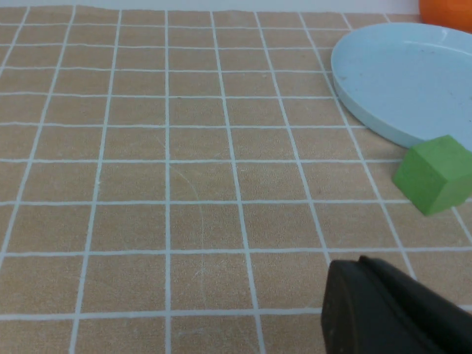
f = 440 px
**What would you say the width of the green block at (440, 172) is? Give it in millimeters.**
Approximately 50 mm.

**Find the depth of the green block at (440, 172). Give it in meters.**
Somewhere near 0.276 m.

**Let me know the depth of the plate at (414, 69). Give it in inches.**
The plate at (414, 69) sits about 16.6 in away.

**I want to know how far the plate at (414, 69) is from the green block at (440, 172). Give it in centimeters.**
I get 18.7 cm.

